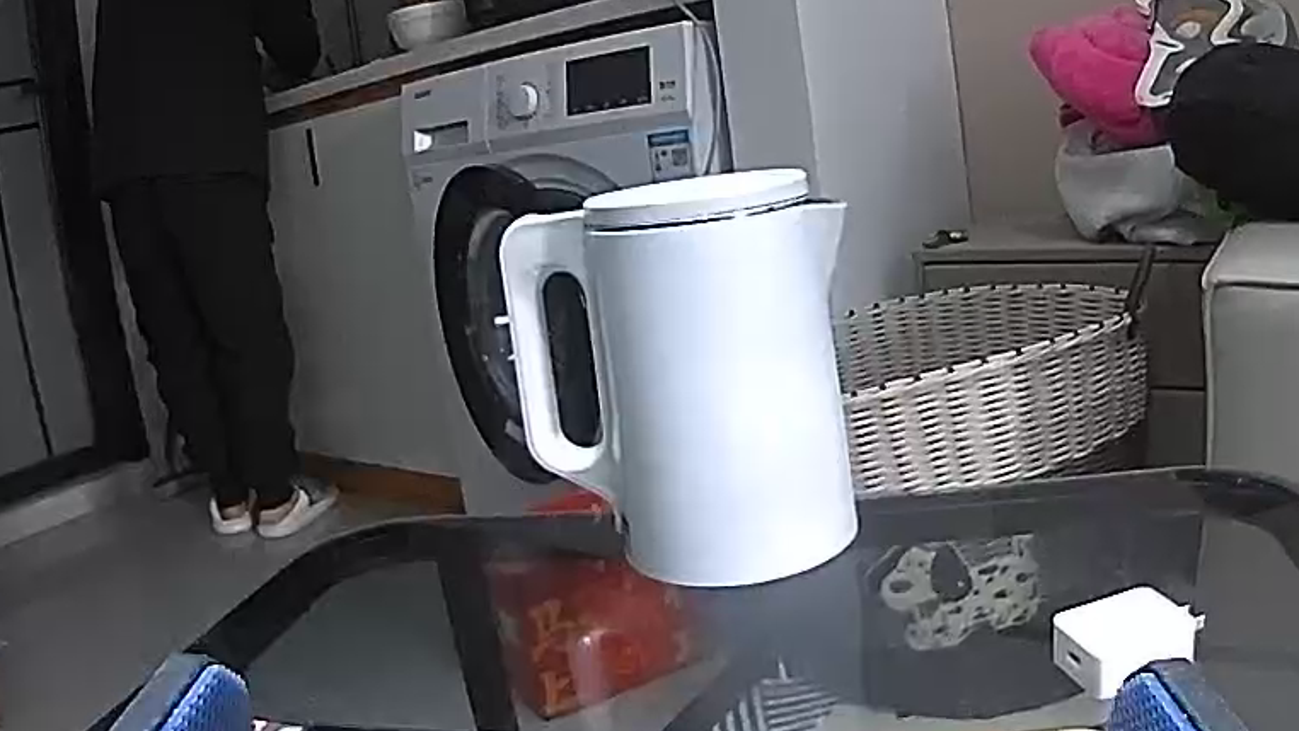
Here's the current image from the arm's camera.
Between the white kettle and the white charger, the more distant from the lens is the white kettle.
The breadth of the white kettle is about 196 millimeters.
